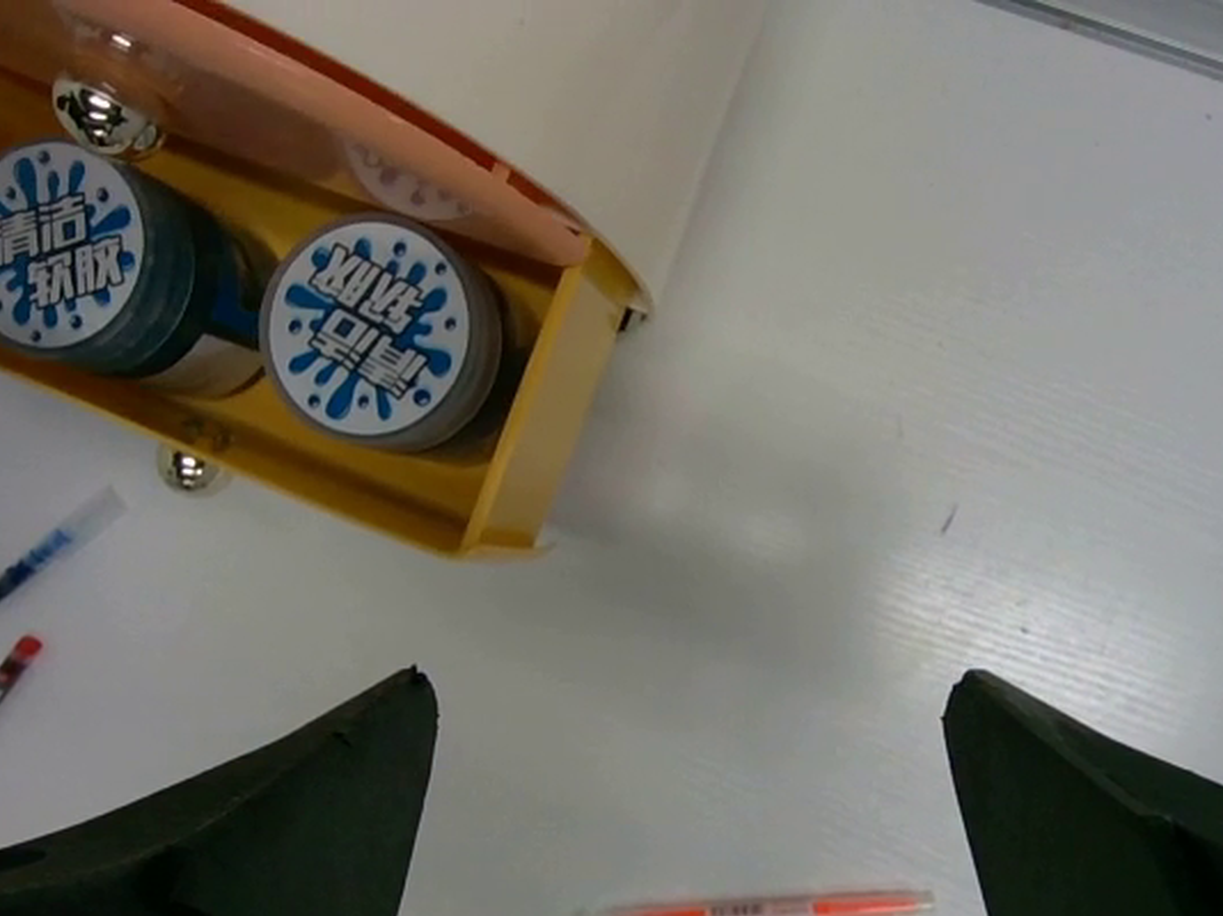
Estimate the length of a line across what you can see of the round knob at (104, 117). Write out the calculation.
Actual size ≈ 1.4 cm
Endpoints: (85, 147), (116, 99)
Size in pixels = √((116 − 85)² + (147 − 99)²) = 57 px
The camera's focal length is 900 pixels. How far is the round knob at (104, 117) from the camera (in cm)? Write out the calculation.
Depth = focal length × actual size ÷ size in pixels = 900 × 1.4 ÷ 57 = 22.1 cm
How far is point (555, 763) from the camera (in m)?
0.419
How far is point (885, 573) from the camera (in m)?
0.399
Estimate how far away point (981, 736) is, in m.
0.132
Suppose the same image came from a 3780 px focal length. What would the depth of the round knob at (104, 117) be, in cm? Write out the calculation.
Depth = focal length × actual size ÷ size in pixels = 3780 × 1.4 ÷ 57 = 92.8 cm
